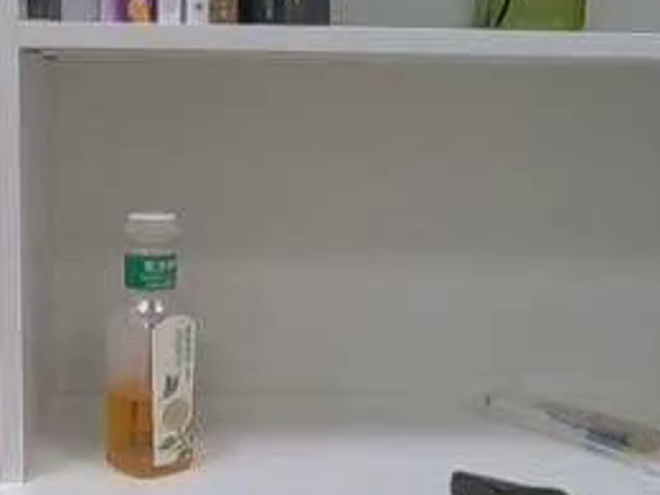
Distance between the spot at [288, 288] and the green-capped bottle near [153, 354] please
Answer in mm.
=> Around 258 millimeters.
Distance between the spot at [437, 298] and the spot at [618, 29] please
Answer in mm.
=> Around 300 millimeters.
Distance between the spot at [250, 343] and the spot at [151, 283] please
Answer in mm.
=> Around 250 millimeters.
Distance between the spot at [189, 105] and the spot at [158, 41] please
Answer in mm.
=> Around 235 millimeters.
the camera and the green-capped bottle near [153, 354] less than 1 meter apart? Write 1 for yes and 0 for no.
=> 1
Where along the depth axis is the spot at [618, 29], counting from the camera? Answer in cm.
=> It's 98.1 centimeters away.
